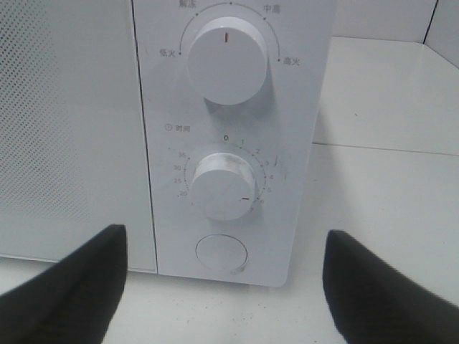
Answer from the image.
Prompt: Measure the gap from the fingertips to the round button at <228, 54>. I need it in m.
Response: 0.094 metres

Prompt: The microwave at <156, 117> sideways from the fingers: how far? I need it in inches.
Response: left: 1.7 inches

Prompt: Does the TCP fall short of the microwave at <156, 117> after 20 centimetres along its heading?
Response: no

